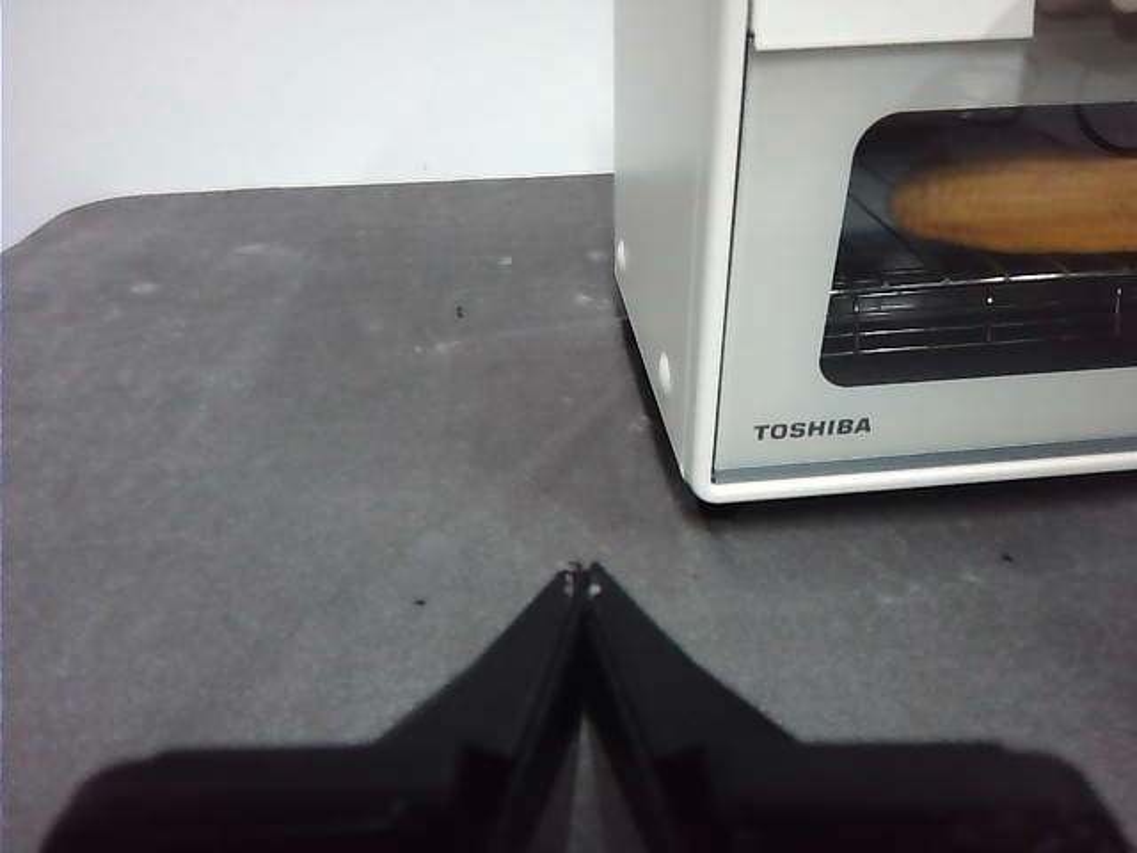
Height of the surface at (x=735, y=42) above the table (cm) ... 17.5
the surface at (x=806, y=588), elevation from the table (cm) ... 0.0
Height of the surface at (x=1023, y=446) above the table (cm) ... 4.0
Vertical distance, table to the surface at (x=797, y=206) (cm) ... 13.2
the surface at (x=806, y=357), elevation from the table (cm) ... 8.1
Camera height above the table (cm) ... 20.7
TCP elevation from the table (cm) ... 11.5
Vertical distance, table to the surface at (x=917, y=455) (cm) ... 3.9
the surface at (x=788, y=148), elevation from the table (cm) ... 14.8
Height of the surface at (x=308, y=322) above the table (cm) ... 0.0
